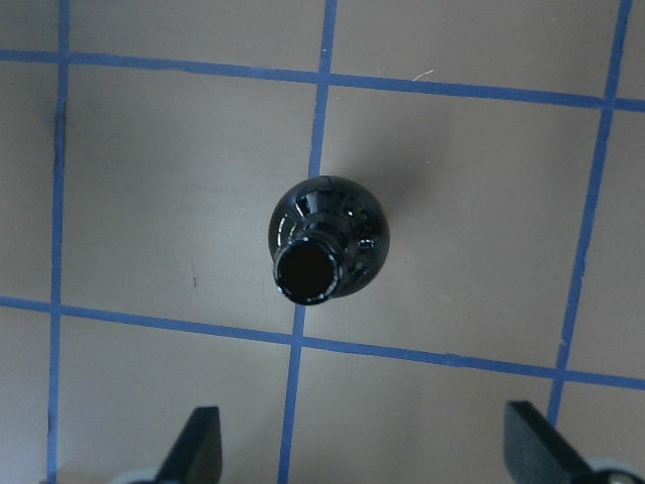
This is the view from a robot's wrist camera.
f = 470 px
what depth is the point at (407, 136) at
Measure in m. 0.407 metres.
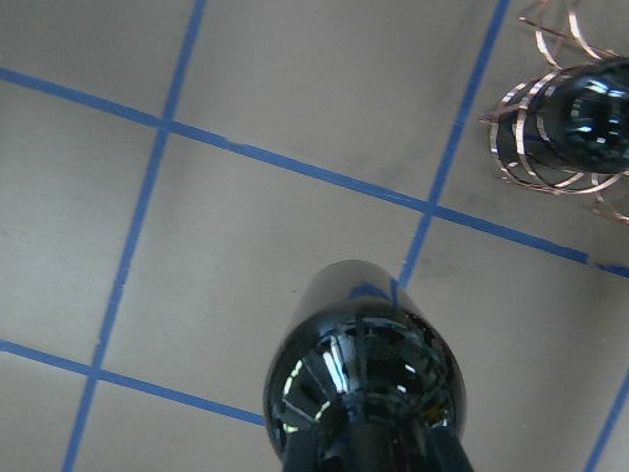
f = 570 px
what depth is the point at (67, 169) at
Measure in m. 0.514 metres.
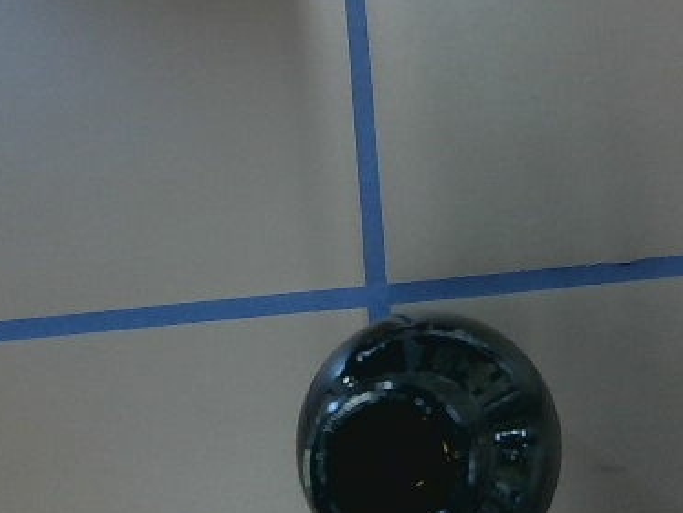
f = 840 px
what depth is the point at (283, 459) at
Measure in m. 0.385 metres.
